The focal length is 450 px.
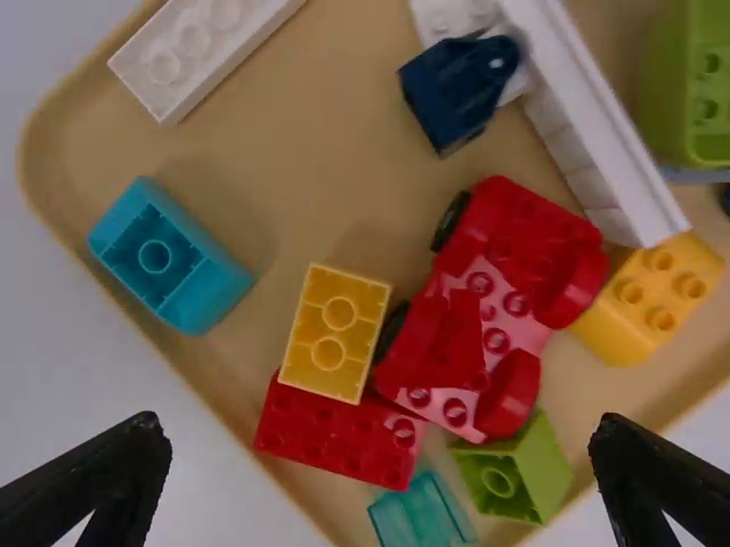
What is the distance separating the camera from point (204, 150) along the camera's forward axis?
19.0 cm

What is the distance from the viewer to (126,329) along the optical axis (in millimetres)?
197

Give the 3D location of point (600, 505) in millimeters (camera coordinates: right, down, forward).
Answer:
(101, 102, 197)

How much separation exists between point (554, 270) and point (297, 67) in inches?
5.26

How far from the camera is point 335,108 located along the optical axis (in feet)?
0.615

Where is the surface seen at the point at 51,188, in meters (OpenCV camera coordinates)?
(-0.141, -0.039, 0.192)

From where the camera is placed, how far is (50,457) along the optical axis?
20.2 centimetres

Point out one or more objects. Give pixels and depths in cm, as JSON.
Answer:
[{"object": "tray", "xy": [332, 125], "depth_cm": 18.8}]

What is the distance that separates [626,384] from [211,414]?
17.8 cm

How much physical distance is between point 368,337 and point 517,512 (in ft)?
0.300

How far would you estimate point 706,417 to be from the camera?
0.192 m

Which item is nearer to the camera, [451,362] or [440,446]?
[451,362]

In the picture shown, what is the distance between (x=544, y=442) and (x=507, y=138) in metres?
0.125

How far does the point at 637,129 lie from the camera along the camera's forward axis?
17.1 cm

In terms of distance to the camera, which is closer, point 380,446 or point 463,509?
point 380,446

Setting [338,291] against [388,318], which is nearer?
[338,291]

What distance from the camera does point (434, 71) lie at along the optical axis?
15.5cm

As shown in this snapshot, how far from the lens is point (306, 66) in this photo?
0.187 metres
